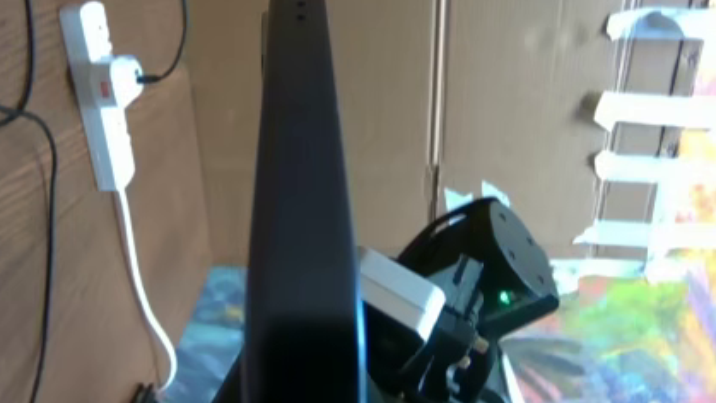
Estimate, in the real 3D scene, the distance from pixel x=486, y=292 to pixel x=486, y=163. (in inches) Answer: 30.2 inches.
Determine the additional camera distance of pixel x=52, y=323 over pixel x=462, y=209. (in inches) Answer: 7.7 inches.
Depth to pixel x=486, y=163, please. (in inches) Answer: 40.8 inches.
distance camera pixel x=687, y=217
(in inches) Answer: 43.1 inches.
